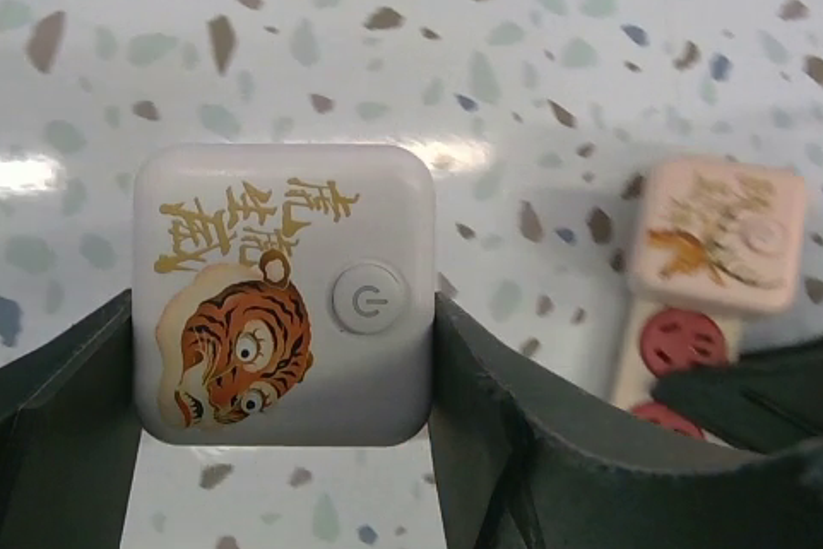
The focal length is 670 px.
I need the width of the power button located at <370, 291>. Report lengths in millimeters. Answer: 13 mm.
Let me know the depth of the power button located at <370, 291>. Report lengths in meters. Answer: 0.119 m.
